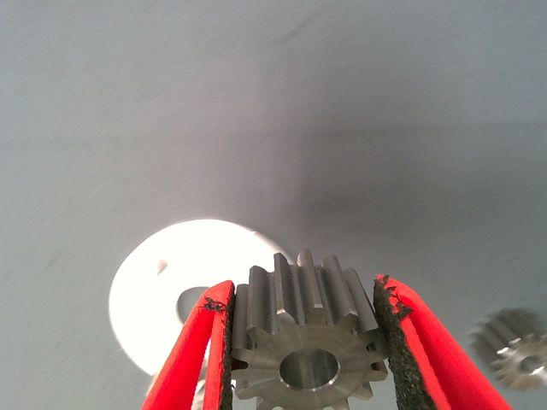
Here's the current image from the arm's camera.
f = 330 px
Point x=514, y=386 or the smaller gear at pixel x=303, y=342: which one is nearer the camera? The smaller gear at pixel x=303, y=342.
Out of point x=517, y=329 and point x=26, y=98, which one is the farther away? Point x=517, y=329.
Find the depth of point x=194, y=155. 20.8 cm.
